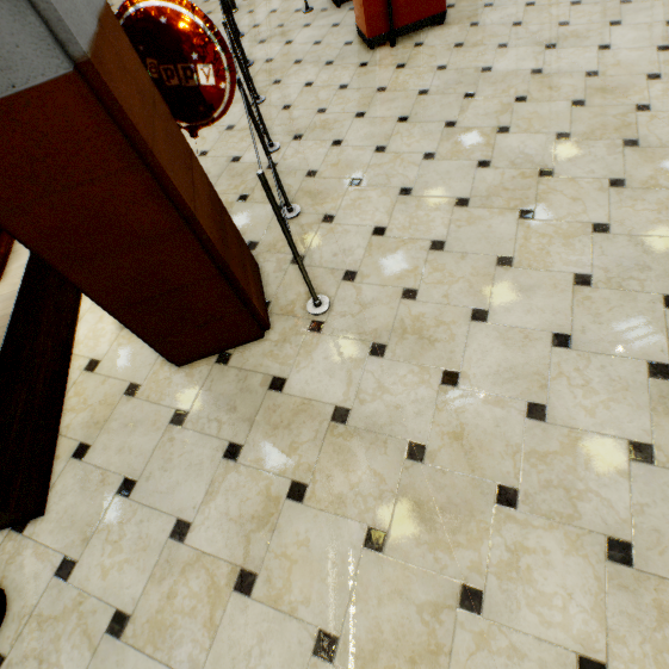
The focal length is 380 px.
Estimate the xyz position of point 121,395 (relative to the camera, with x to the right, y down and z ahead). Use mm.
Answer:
(-1367, 392, 2489)

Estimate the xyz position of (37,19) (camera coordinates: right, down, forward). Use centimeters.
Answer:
(-83, -88, 110)

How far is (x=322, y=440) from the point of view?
2018mm

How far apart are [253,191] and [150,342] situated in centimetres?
174

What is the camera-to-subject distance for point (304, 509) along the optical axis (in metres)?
1.85

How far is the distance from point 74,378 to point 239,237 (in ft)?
4.90

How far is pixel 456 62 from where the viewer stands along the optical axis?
3759mm

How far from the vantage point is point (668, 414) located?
1704mm

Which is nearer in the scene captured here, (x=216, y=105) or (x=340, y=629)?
(x=340, y=629)

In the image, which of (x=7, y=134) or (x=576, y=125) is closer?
(x=7, y=134)

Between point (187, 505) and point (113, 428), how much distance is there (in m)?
0.75

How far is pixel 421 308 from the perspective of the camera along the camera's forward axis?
2.32m

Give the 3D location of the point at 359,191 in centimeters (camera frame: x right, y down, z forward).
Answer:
(20, -113, 304)

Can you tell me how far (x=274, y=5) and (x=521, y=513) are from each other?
283 inches

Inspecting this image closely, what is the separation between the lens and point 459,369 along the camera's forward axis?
2.06 meters

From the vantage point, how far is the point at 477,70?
359 centimetres

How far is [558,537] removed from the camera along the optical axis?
61.3 inches

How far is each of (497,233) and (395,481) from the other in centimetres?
172

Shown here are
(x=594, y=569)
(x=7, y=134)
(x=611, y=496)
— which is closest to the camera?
(x=7, y=134)

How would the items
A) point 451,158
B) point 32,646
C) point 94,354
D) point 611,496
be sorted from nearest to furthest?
point 611,496, point 32,646, point 94,354, point 451,158

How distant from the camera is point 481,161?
2.91m

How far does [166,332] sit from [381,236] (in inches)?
61.0

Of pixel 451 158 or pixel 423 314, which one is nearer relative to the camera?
pixel 423 314
